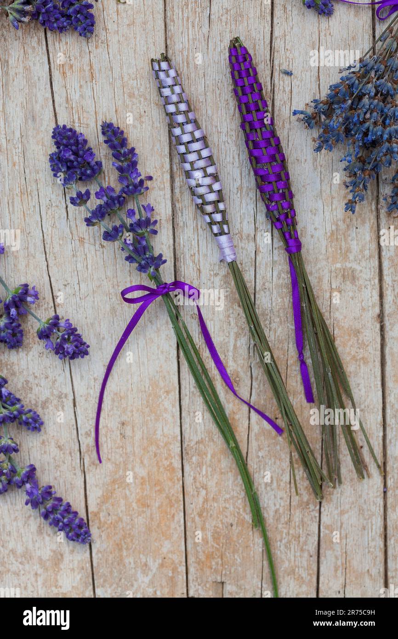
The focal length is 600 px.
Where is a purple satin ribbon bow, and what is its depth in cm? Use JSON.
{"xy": [134, 322], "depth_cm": 34.1}
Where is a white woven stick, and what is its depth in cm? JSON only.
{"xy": [194, 154], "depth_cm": 33.3}
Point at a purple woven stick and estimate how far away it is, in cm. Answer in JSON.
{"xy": [270, 174], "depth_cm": 33.1}
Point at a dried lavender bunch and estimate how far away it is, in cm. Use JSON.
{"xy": [145, 262], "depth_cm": 33.1}
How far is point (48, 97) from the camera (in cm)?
34.6
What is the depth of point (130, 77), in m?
0.34
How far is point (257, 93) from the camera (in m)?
0.33
